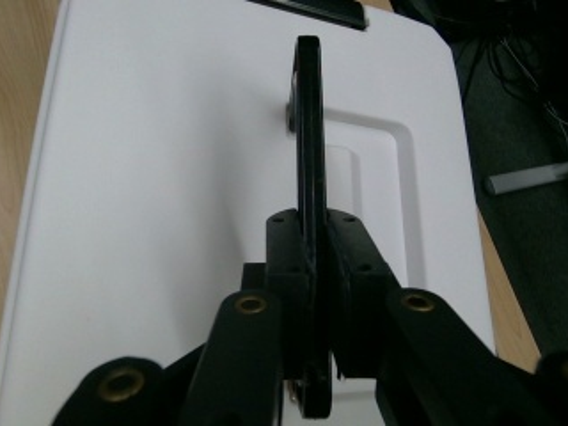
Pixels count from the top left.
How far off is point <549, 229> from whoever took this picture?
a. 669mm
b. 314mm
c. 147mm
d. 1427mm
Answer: d
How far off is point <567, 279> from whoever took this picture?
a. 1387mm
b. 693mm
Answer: a
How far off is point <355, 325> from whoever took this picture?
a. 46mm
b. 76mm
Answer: b
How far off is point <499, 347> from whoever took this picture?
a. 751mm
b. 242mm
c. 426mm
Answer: c
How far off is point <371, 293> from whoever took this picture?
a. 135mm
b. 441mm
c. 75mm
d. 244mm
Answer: c
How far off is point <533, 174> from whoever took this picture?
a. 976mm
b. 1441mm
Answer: b
